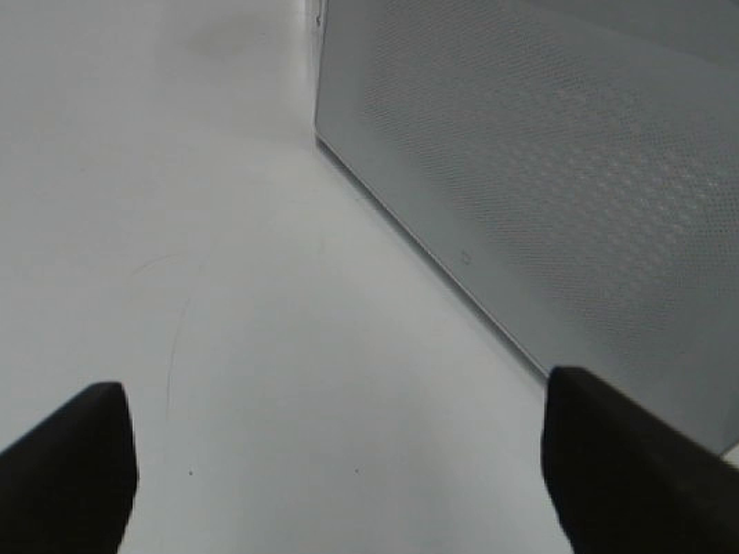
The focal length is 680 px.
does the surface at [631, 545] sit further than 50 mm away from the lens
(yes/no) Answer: yes
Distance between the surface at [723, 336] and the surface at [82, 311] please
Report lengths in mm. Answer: 347 mm
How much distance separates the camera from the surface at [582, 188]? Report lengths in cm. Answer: 32.6 cm
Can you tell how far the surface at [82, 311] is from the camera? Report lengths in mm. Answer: 417 mm
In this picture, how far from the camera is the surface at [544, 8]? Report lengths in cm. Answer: 30.4 cm
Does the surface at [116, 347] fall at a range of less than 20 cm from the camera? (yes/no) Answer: no
